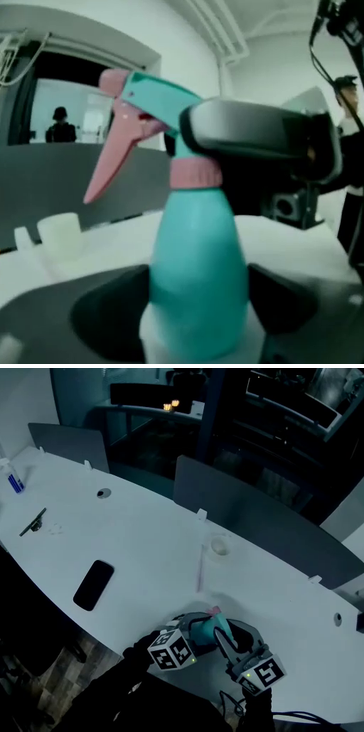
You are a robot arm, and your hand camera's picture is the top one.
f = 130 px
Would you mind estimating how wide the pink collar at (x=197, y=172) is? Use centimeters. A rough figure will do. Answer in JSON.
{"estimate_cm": 2}

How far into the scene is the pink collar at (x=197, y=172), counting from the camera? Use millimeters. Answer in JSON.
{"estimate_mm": 81}

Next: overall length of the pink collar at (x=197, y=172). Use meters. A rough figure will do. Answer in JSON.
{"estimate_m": 0.04}

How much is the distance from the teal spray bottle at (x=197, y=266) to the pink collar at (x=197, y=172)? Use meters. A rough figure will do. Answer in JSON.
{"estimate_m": 0.05}

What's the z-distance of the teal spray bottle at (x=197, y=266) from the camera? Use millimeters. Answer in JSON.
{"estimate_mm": 55}

